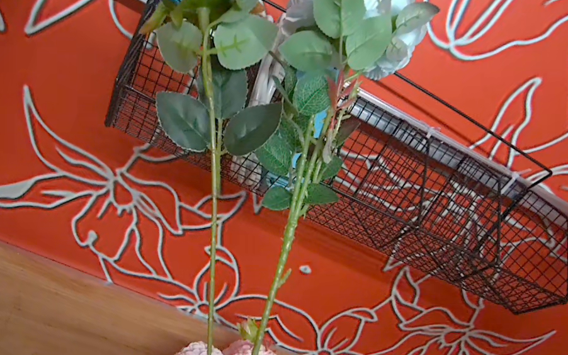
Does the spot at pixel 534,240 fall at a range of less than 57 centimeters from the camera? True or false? false
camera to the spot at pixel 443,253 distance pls 69.1 centimeters or so.
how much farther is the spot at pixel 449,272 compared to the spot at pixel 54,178 The gap is 12.8 centimeters.
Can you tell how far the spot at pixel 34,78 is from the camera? 51.3 centimeters.
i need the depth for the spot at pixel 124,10 The spot at pixel 124,10 sits about 50.0 centimeters away.
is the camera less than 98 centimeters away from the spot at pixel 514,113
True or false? true
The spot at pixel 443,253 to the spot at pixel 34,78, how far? approx 63.5 centimeters
